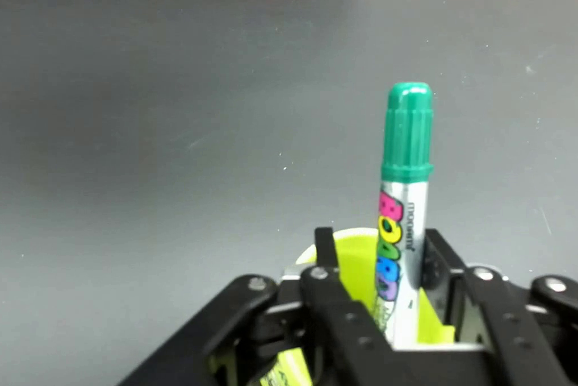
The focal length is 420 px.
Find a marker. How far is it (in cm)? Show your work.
Pixel: (406, 168)
Opposite edges: (379, 213), (425, 217)
Size in pixels = √((425 - 379)² + (217 - 213)²) = 46 px
True size ≈ 1.6 cm
Depth = focal length · true size / size in pixels = 420 · 1.6 / 46 = 14.6 cm
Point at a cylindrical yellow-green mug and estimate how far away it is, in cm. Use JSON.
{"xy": [288, 370], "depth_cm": 16.6}
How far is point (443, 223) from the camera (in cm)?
32.0
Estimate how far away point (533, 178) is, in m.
0.36
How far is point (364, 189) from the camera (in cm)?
31.8
